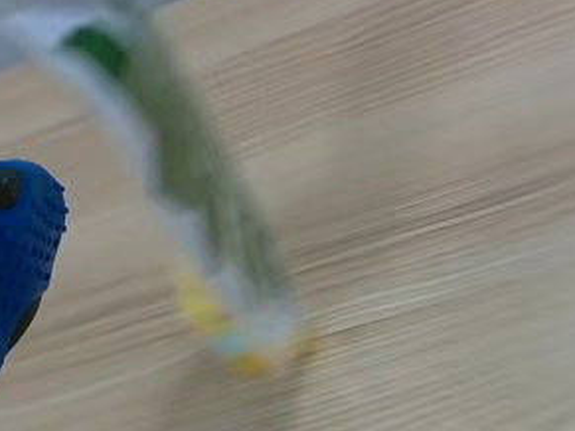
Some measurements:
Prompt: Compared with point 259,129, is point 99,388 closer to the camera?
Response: yes

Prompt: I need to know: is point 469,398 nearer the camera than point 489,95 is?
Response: yes

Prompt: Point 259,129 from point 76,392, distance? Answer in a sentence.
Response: A string stretched from point 259,129 to point 76,392 would measure 16.1 cm.

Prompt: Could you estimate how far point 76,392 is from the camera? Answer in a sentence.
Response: Point 76,392 lies at roughly 36.5 cm from the camera.

